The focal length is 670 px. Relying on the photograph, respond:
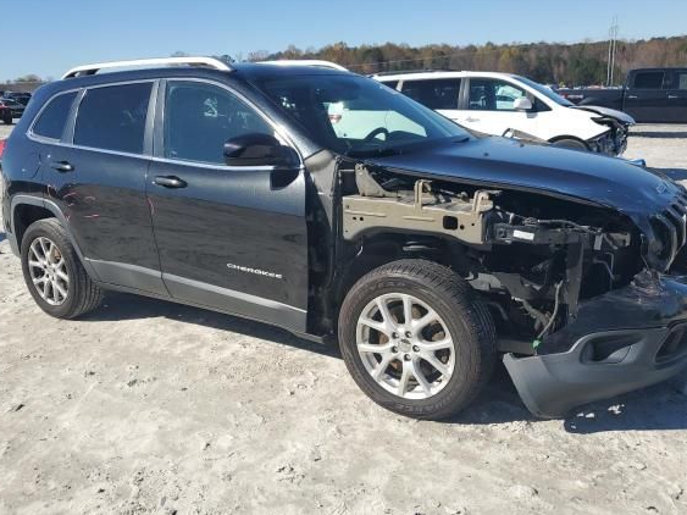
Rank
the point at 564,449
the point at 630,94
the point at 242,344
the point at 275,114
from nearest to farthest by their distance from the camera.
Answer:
the point at 564,449, the point at 275,114, the point at 242,344, the point at 630,94

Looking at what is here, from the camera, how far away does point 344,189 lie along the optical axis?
359 cm

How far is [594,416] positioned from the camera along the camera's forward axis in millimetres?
3467

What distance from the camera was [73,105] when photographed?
4.92 meters

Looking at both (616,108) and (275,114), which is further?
(616,108)

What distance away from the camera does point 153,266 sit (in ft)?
14.6

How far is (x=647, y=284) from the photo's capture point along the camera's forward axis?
10.3 feet

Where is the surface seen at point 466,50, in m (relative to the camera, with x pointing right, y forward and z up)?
(13.26, 71.61, 22.24)

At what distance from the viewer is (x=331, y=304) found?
3.79 m

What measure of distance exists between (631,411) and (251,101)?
272 cm

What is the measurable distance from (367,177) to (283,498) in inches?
63.9

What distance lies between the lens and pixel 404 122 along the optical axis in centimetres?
453

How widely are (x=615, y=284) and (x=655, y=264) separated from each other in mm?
217

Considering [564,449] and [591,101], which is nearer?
[564,449]

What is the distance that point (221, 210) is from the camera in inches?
156

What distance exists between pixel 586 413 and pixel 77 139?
3.84 metres

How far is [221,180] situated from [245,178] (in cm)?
19

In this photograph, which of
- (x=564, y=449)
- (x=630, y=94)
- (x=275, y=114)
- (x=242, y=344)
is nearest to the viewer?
(x=564, y=449)

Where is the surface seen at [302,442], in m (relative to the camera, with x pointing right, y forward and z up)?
(-0.21, 3.37, -0.94)

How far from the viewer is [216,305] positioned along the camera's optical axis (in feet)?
13.9

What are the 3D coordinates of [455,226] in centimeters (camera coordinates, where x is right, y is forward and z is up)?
(54, 318, 15)

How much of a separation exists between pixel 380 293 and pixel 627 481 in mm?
1440
